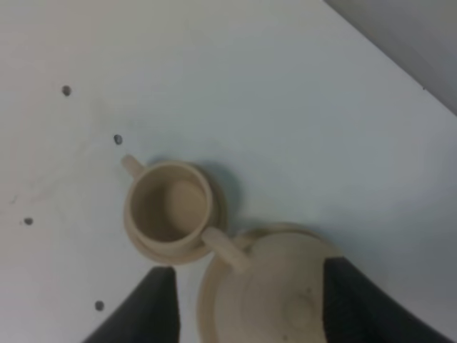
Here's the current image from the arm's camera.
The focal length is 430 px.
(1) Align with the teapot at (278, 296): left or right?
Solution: Right.
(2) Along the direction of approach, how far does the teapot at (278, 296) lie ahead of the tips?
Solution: Around 83 millimeters.
